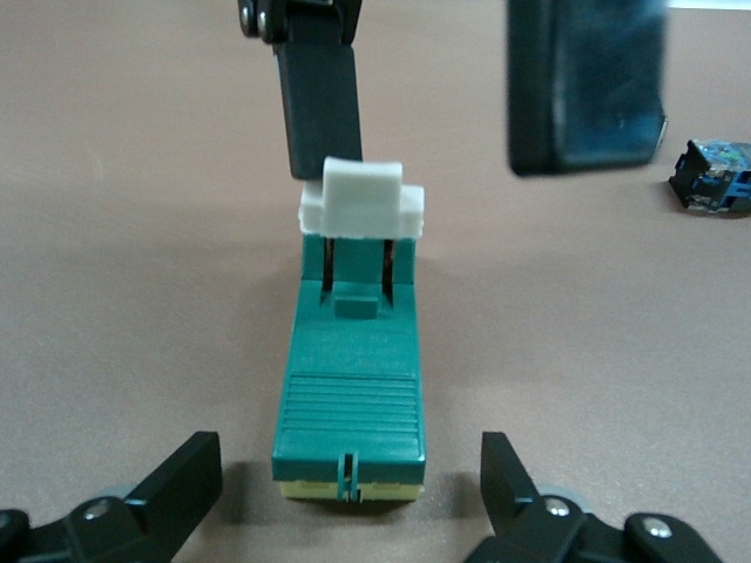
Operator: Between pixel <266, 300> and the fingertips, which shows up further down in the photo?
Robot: the fingertips
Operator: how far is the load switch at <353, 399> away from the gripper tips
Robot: 38mm
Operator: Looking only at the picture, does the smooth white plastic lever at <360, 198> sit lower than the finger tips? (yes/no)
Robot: no
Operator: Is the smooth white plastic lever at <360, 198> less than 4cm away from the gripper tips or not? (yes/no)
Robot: no
